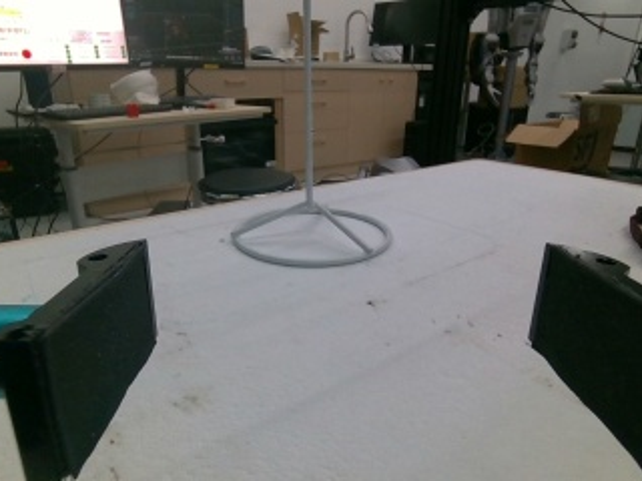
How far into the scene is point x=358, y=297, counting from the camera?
Approx. 0.28 m
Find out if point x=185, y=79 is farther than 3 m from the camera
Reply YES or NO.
NO
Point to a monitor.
x=25, y=31
